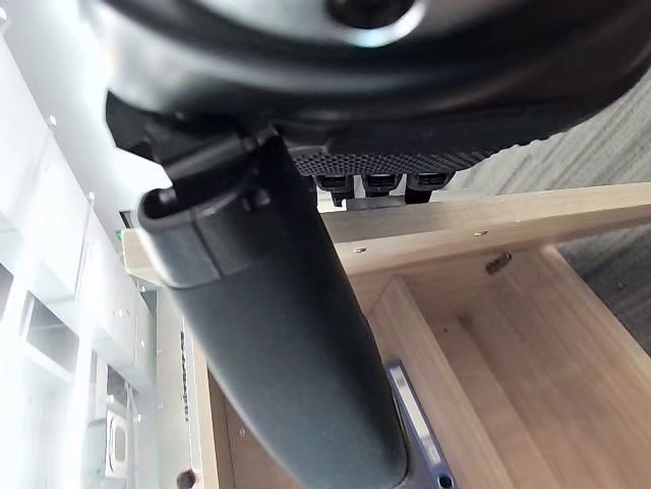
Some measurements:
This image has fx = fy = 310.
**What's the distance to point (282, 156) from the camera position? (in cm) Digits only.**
5.5

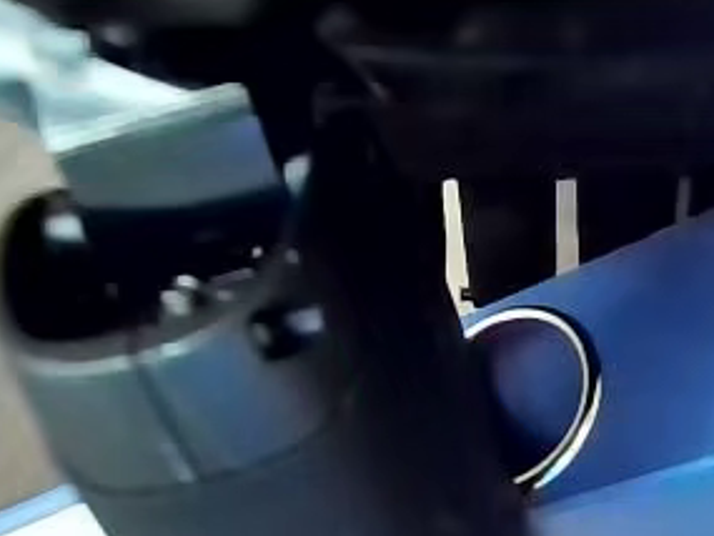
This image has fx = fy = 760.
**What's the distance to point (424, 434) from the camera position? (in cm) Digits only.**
6.2

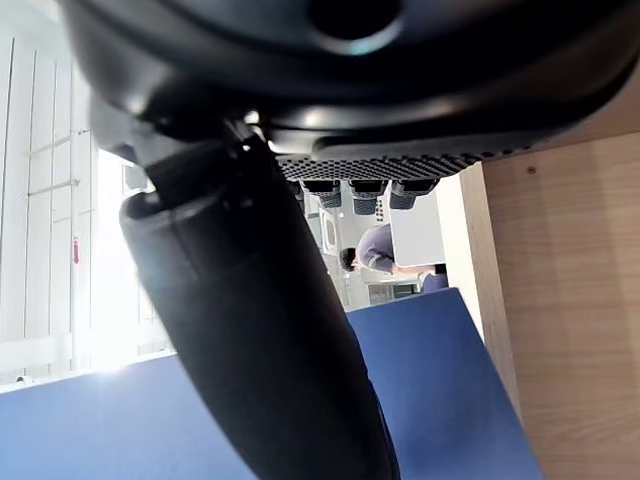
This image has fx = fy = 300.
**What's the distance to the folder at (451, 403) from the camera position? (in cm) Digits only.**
14.4

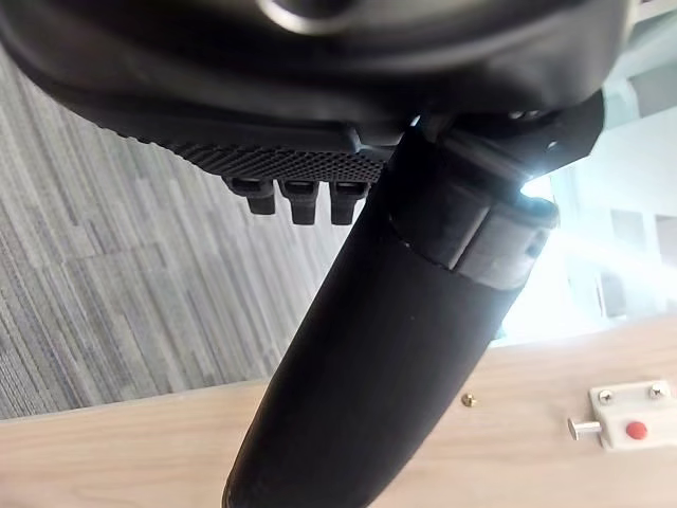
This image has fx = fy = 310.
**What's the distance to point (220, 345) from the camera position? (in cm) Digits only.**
106.6

